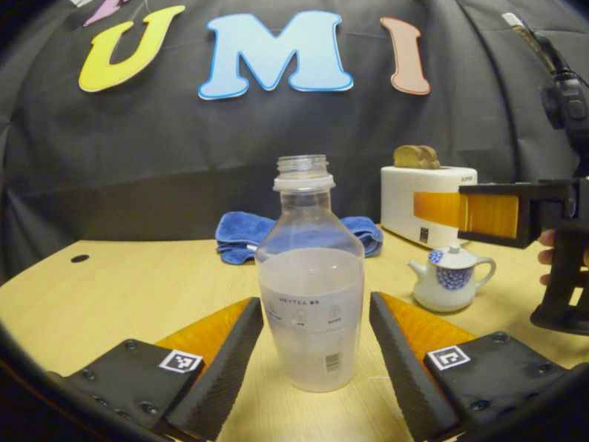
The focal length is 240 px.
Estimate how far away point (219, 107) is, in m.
0.481
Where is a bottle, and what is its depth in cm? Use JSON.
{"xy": [310, 252], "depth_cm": 11.8}
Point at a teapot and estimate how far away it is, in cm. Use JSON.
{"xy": [445, 287], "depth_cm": 21.1}
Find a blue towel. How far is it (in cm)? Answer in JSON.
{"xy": [244, 228], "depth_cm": 48.5}
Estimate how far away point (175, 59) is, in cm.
43.5
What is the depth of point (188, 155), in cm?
49.3
